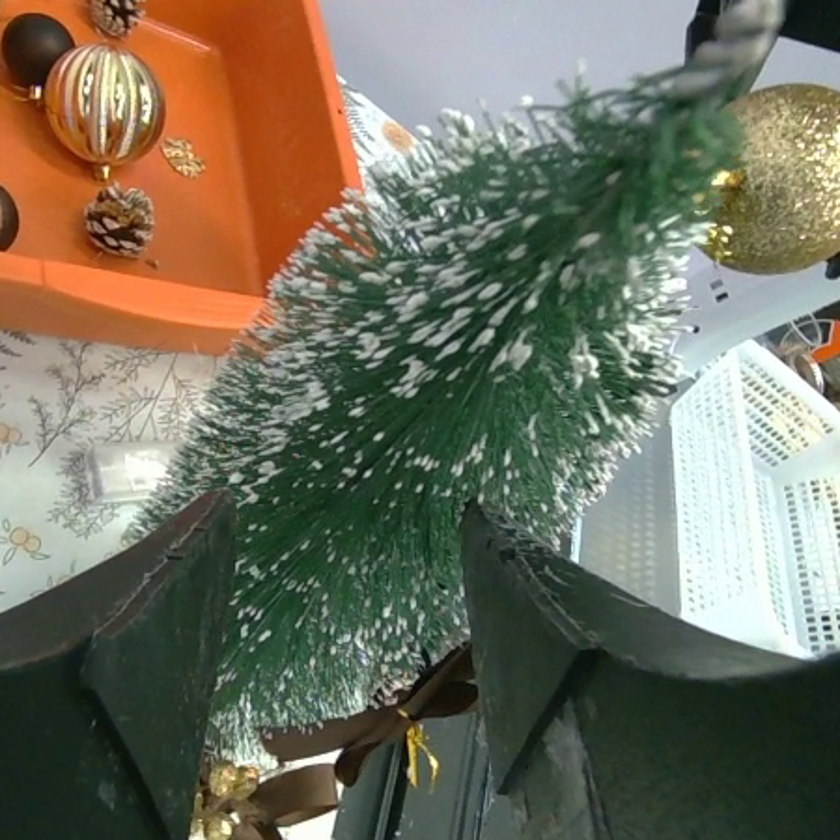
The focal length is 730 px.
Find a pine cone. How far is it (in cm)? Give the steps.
Location: (116, 4)
Endpoints: (90, 8), (140, 8)
Size in the image = 140 - 90 = 50 px
Physical size ≈ 3.7 cm
Distance = focal length · physical size / size in the image = 730 · 3.7 / 50 = 54.0 cm
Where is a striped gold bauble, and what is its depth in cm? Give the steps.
Location: (103, 98)
Endpoints: (64, 144), (144, 64)
Size in the image = √((144 - 64)² + (144 - 64)²) = 113 px
Physical size ≈ 7.4 cm
Distance = focal length · physical size / size in the image = 730 · 7.4 / 113 = 47.8 cm
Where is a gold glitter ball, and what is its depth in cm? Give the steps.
Location: (805, 187)
Endpoints: (783, 271), (819, 86)
Size in the image = √((819 - 783)² + (271 - 86)²) = 188 px
Physical size ≈ 3.6 cm
Distance = focal length · physical size / size in the image = 730 · 3.6 / 188 = 14.0 cm
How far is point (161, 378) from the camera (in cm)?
47.5
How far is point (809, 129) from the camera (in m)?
0.14
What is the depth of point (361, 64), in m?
0.76
